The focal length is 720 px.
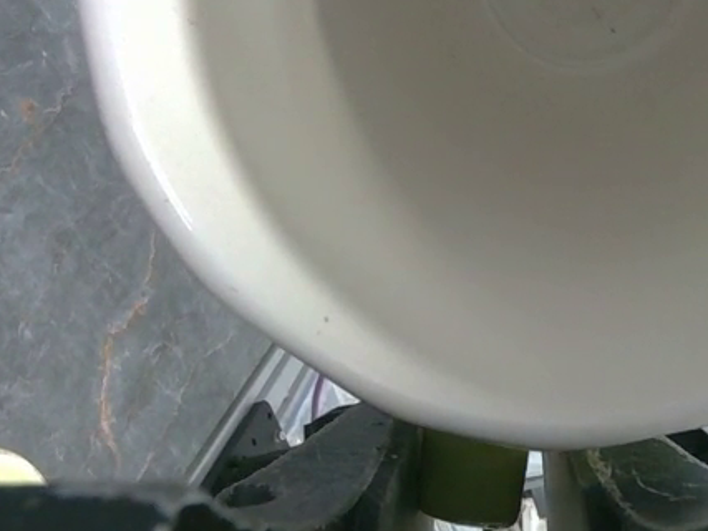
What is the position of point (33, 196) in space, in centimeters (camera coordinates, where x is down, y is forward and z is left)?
(-4.3, 48.8, 19.3)

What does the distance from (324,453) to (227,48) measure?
5.0cm

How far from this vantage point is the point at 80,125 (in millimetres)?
549

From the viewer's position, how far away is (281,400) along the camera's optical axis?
27.89 inches

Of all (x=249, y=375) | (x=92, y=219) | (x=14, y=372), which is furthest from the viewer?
(x=249, y=375)

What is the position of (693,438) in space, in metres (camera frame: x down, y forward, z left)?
(0.128, 0.489, -0.247)

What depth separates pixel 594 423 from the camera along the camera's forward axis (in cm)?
7.5

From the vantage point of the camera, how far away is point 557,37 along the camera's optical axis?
10.4cm

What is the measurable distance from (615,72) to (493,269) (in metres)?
0.036

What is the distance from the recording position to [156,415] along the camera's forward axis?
535 millimetres

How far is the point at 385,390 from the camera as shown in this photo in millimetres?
81

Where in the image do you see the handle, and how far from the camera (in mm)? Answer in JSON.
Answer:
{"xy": [471, 478], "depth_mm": 108}

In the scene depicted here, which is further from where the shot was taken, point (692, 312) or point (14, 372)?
point (14, 372)

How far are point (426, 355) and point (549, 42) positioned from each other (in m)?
0.053

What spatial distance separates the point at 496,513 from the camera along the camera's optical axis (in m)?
0.107

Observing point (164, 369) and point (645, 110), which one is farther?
point (164, 369)

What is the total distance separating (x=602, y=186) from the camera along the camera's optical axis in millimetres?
95

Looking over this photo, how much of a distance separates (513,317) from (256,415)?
58.7 centimetres
